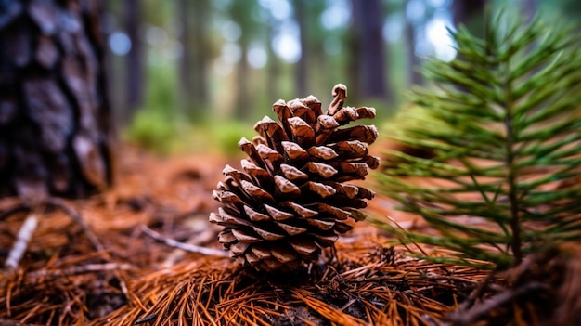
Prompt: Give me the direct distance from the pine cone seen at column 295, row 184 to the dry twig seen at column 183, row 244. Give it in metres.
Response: 0.104m.

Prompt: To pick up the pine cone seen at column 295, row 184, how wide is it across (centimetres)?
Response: 6.3cm.

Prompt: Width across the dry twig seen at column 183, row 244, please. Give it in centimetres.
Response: 0.4cm.

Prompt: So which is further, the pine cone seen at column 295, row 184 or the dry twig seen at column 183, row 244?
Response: The dry twig.

